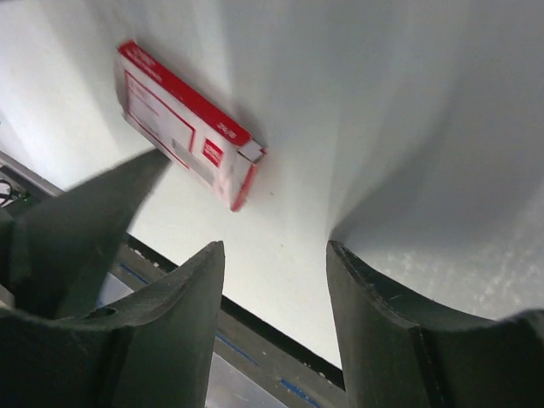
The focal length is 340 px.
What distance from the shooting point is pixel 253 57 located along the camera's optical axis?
0.371 ft

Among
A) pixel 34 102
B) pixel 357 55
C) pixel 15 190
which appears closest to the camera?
pixel 357 55

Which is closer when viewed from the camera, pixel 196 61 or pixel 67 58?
pixel 196 61

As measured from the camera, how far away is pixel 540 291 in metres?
0.100

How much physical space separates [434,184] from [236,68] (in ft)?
0.251

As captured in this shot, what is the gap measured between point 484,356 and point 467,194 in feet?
0.219

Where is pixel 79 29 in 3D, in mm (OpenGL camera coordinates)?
(-94, 85, -167)

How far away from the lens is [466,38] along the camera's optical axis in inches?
2.93

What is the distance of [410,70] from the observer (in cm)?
8.6

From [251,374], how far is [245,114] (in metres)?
0.280

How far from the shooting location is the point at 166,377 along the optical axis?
0.072 metres

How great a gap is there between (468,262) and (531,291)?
0.061 feet

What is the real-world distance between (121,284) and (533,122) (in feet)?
1.442

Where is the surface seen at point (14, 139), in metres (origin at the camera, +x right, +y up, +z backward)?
(-0.281, 0.070, -0.373)

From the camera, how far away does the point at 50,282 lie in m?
0.118

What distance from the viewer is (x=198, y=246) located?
23.9 centimetres

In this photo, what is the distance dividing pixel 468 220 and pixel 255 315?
18.4 centimetres

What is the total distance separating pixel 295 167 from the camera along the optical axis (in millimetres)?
132

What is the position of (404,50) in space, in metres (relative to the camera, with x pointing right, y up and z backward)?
(0.033, 0.038, -0.084)

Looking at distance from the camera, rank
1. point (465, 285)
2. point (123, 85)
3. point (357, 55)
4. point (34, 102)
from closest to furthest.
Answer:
point (357, 55) → point (465, 285) → point (123, 85) → point (34, 102)

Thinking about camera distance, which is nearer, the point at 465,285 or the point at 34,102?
the point at 465,285

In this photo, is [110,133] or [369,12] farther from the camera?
[110,133]

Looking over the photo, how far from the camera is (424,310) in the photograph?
72mm
